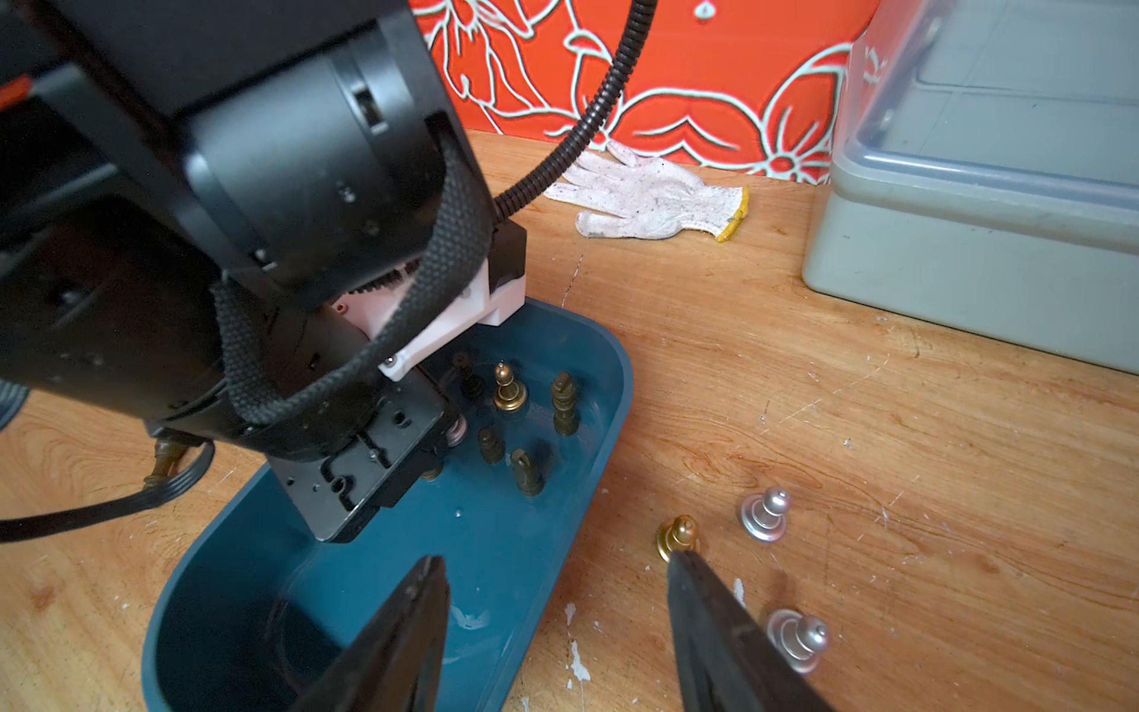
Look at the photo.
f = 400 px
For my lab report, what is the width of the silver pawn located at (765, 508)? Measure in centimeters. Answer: about 2.7 cm
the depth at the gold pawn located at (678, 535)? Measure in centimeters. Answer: about 20.5 cm
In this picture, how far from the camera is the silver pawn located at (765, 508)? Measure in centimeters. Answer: about 21.4 cm
